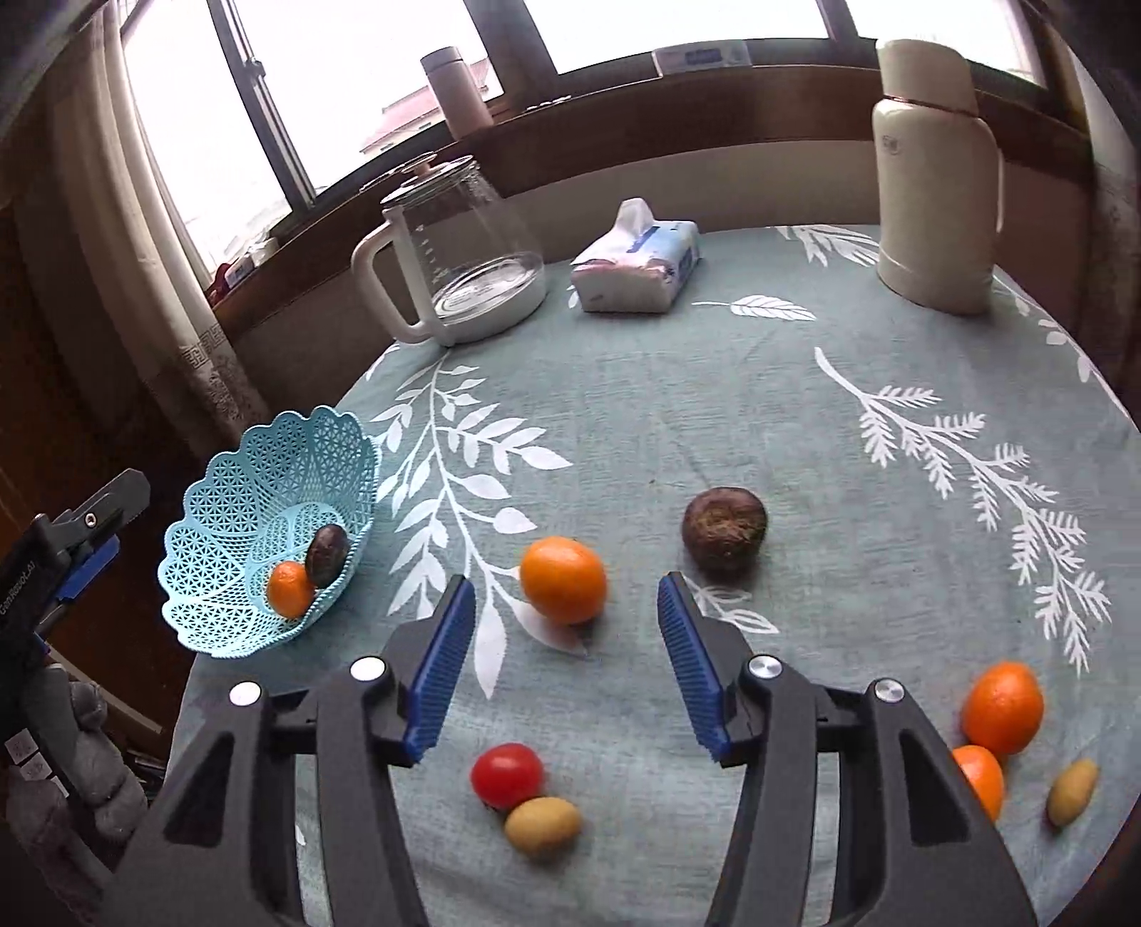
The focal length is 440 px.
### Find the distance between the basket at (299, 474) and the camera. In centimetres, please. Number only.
33.4

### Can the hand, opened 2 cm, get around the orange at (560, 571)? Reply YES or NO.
NO.

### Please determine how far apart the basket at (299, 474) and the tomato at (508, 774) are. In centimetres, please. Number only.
31.1

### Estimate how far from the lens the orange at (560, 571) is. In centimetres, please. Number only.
18.7

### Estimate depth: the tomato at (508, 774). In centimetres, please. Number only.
13.5

